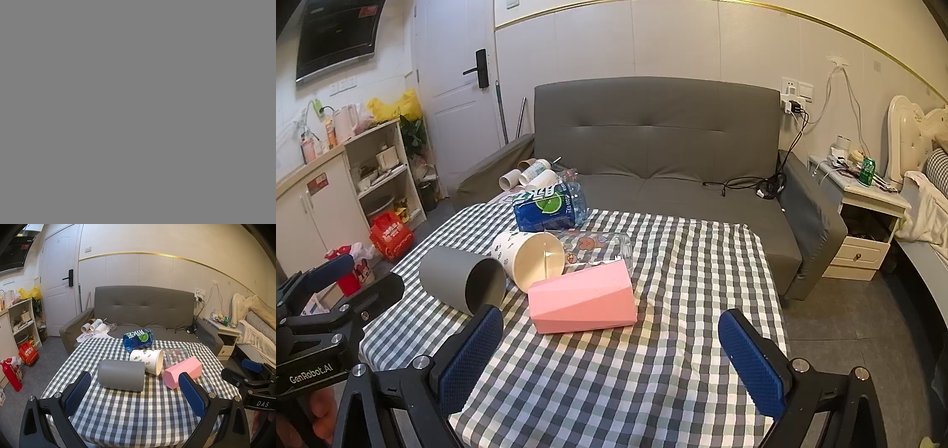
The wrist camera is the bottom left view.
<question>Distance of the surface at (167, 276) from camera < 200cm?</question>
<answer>Yes.</answer>
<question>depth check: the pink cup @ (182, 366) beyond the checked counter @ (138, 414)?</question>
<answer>Yes.</answer>
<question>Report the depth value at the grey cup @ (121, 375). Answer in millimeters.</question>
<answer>208mm.</answer>
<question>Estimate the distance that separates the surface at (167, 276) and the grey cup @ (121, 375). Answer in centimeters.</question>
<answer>120.5cm.</answer>
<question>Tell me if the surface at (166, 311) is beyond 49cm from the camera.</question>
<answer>Yes.</answer>
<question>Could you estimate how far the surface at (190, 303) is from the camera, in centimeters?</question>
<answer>106.6cm.</answer>
